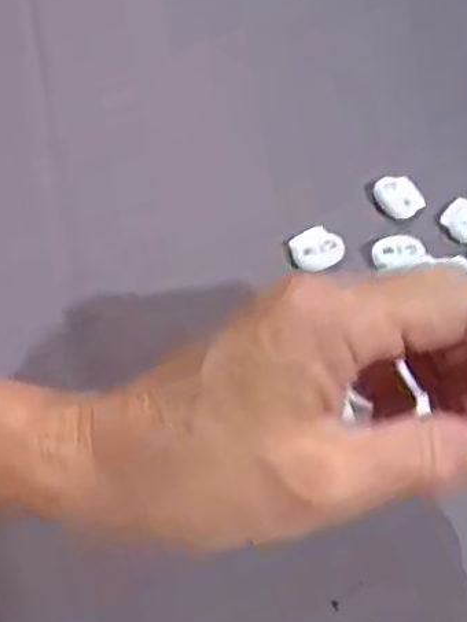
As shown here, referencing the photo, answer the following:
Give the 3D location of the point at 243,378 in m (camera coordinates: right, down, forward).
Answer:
(0.002, 0.017, 0.196)

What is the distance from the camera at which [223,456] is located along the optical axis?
192 millimetres

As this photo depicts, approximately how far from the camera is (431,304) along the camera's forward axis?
20.1 cm

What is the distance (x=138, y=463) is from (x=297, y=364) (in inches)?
1.87

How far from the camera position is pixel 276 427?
0.639ft

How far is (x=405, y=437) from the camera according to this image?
8.09 inches

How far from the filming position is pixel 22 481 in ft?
0.674

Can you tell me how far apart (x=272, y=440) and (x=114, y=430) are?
4.3 centimetres

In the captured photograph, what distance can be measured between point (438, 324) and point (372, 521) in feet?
0.309

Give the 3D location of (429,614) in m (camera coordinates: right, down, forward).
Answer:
(0.064, 0.100, 0.257)

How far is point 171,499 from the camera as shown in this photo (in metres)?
0.194

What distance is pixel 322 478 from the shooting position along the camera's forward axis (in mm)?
195

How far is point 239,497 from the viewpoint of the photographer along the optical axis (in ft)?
0.636

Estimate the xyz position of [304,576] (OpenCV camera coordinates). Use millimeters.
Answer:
(23, 89, 259)

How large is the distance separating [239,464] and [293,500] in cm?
1.6

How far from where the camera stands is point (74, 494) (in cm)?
20.2
